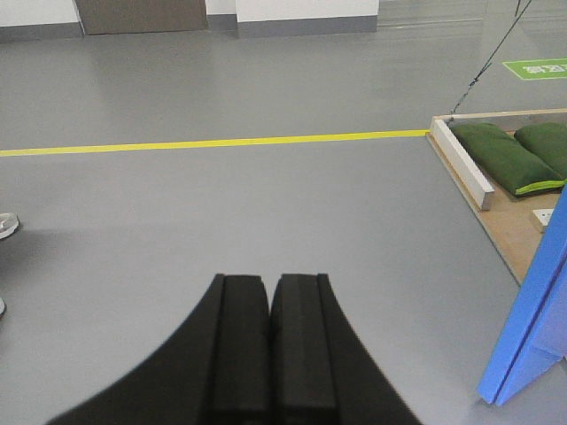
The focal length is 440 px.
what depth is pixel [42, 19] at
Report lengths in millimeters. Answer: About 3239 mm.
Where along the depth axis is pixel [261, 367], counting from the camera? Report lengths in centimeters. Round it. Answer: Maybe 10 cm.
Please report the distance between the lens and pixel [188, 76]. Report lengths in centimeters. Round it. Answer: Roughly 258 cm from the viewpoint.
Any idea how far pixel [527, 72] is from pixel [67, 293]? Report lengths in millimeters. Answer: Roughly 2433 mm.
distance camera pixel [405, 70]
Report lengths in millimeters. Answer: The camera is 2481 mm from pixel [405, 70].
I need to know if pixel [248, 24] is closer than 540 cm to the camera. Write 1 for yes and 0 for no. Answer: 1
